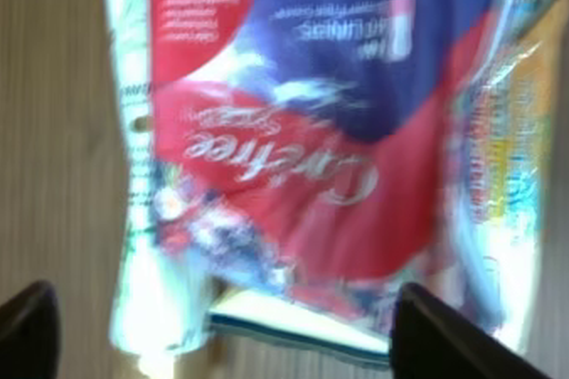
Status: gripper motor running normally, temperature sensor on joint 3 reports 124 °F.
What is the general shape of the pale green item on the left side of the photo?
Long and narrow, like a tube
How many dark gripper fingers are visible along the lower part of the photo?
There are two dark gripper fingers visible.
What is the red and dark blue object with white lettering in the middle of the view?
It is a plastic packet of Carefree liners.
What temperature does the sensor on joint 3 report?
The sensor on joint 3 reports 124 °F.
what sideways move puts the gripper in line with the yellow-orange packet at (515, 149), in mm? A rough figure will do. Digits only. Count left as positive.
-113
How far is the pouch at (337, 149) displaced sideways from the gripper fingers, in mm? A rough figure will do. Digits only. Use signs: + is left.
-40
